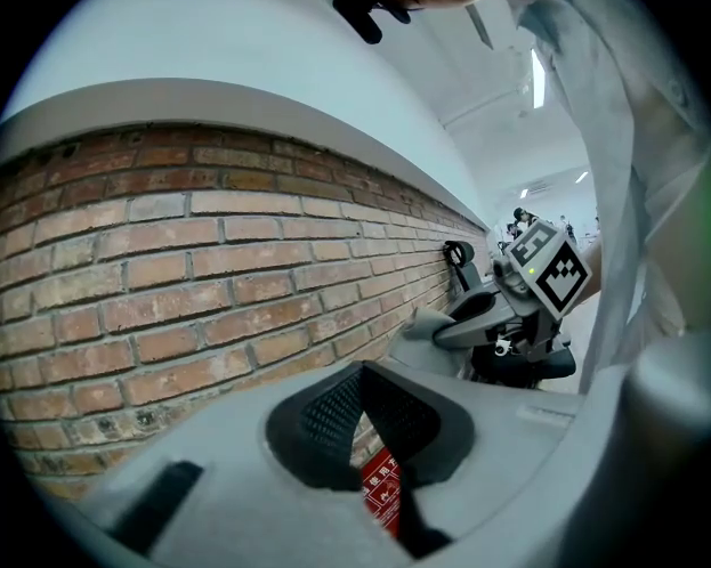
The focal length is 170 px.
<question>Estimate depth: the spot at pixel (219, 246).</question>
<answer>10.2 inches</answer>
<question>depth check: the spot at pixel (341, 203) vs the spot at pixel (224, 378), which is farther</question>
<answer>the spot at pixel (341, 203)</answer>
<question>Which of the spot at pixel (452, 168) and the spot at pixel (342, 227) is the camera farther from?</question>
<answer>the spot at pixel (452, 168)</answer>
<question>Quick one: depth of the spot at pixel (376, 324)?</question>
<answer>19.3 inches</answer>
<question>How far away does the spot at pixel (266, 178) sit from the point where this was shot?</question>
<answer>12.9 inches</answer>
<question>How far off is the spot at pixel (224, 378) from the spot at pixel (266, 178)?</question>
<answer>16.3 inches</answer>
